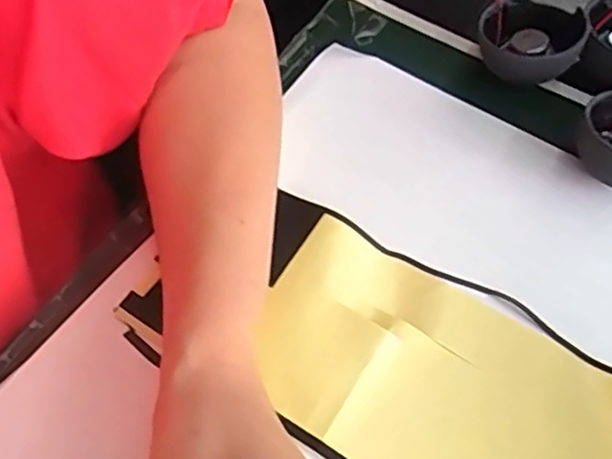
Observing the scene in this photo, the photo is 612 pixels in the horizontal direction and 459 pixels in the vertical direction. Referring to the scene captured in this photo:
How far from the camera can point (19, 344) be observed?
296mm

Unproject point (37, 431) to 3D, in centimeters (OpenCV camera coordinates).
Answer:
(-11.9, 8.9, 28.0)

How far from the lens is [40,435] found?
27.9cm

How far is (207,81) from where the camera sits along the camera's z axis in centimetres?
31.5

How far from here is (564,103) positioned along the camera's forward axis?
1.339 ft

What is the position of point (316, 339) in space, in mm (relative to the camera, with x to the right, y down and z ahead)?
(4, 51, 299)

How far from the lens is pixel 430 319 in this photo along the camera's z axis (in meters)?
0.315

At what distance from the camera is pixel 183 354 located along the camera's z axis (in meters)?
0.231

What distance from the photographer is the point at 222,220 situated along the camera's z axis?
0.898 ft

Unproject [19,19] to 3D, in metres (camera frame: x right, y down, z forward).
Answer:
(-0.107, -0.078, 0.239)

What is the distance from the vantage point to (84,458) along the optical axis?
277 millimetres

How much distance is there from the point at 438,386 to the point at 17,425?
0.193 m

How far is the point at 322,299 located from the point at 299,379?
4.5 centimetres

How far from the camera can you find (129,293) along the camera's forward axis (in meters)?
0.312
